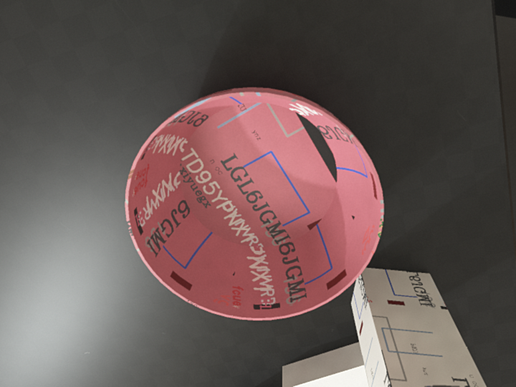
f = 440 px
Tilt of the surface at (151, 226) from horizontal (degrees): 77
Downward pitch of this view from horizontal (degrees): 64
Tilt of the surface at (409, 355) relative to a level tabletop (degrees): 90
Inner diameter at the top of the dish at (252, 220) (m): 0.108
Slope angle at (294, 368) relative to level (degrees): 90
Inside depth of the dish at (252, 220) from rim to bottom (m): 0.042
